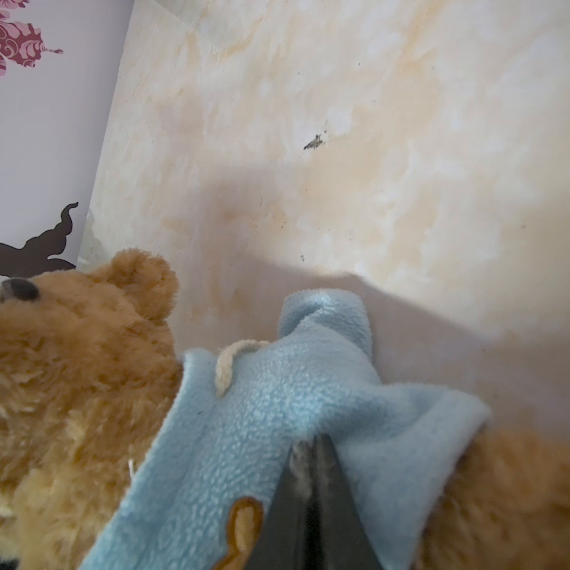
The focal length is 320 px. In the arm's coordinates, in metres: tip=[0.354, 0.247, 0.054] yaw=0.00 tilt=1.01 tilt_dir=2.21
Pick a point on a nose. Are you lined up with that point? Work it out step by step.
Nose: at (19, 290)
Going straight down, the gripper lands at: (305, 452)
Gap right in the picture ≈ -0.075 m
Gap up in the picture ≈ 0.047 m
Picture right, in the arm's axes = (cos(yaw), sin(yaw)) = (cos(0.00), sin(0.00)) = (1.000, 0.000)
Picture up, in the arm's axes = (-sin(yaw), cos(yaw)) = (0.000, 1.000)
Move = gap right · picture right + gap up · picture up = -0.075 · (1.000, 0.000) + 0.047 · (0.000, 1.000) = (-0.075, 0.047) m
New position = tip + move = (0.354, 0.247) + (-0.075, 0.047) = (0.279, 0.294) m
Distance to move = √((-0.075)² + 0.047²) = 0.089 m
Lined up (within 0.02 m)? 0.089 ≥ 0.02, so no
